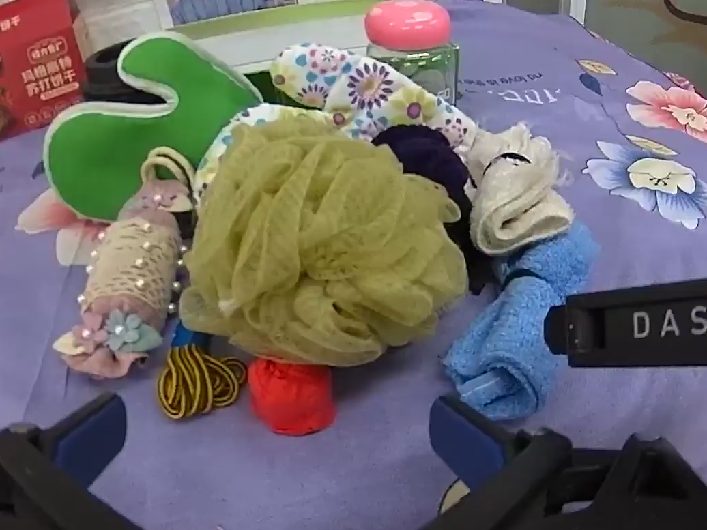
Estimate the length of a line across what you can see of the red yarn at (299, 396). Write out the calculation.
Physical span ≈ 3.6 cm
Edge pixels: (250, 396), (332, 396)
Span in the image = 332 - 250 = 82 px
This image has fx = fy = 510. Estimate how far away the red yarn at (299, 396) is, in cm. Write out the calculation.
Depth = focal length * physical span / span in the image = 510 * 3.6 / 82 = 22.4 cm
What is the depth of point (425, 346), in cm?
24.9
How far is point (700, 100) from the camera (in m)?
0.440
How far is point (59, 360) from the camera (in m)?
0.265
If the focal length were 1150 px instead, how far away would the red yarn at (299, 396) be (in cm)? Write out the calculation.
Depth = focal length * physical span / span in the image = 1150 * 3.6 / 82 = 50.5 cm
